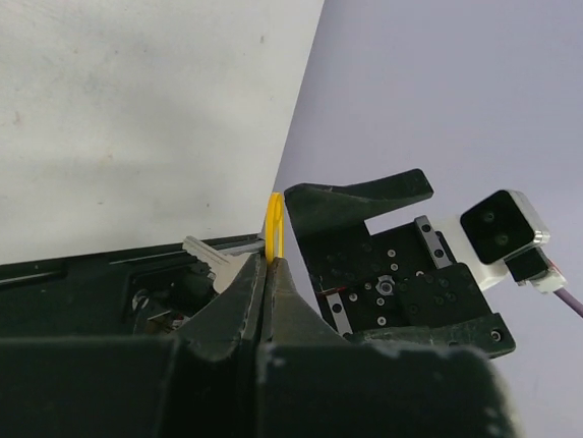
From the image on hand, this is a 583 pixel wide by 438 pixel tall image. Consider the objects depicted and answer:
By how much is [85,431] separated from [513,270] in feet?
0.962

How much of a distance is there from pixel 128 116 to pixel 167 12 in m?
0.117

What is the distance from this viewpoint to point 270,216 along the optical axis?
0.142 m

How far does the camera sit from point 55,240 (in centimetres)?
37.8

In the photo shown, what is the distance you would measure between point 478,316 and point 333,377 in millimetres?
247

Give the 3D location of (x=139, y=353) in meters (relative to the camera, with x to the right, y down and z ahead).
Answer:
(-0.013, 0.011, 0.033)

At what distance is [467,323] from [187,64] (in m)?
0.402

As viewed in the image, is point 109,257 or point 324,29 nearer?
point 109,257

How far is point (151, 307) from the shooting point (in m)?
0.524

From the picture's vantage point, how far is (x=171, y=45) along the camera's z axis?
1.419ft

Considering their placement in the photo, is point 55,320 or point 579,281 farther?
point 579,281

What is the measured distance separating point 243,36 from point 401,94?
33.5 cm

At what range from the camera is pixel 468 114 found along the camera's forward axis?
0.706 metres

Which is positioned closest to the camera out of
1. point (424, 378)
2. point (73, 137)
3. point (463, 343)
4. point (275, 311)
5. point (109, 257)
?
point (424, 378)

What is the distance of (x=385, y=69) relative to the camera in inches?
29.63

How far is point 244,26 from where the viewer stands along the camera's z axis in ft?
1.775

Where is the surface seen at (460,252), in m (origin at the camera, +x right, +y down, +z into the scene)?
(0.117, 0.023, 0.279)

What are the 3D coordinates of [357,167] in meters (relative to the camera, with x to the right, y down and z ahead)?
(0.127, -0.099, 0.774)

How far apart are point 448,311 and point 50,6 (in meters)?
0.369

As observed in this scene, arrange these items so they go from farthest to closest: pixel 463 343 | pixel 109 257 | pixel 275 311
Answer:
pixel 109 257 > pixel 463 343 > pixel 275 311

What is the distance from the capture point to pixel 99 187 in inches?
15.91

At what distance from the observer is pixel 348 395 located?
0.103 feet

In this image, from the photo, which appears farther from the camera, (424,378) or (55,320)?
(55,320)
